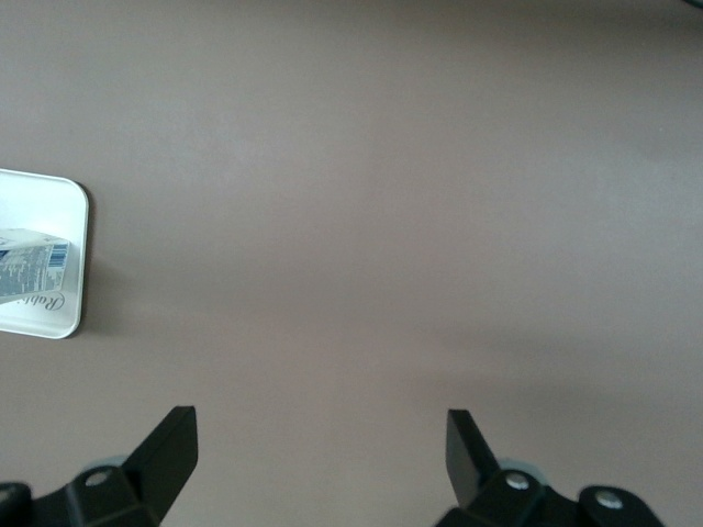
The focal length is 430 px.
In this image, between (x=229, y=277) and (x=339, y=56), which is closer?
(x=339, y=56)

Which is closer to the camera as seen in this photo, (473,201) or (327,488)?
(473,201)

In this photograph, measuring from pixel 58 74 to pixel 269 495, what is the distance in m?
0.641

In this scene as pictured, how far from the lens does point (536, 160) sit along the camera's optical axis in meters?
0.534

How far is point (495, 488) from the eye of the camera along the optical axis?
10.3cm

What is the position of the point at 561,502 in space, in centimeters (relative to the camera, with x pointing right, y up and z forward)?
(5.1, -5.9, 10.4)

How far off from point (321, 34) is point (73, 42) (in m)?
0.326

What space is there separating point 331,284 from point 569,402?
35.5 cm

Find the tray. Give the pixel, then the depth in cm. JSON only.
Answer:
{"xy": [76, 198], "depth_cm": 56.2}

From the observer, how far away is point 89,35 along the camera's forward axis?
0.547 meters

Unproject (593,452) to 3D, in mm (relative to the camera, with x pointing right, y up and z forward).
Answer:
(323, -253, 568)

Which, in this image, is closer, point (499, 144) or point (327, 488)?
point (499, 144)

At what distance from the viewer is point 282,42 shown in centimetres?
53.5

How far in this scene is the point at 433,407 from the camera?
22.60 inches

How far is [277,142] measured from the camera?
0.549m

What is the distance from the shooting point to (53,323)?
584 mm

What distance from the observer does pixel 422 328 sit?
1.850 ft

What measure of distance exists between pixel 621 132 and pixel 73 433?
84.7 centimetres
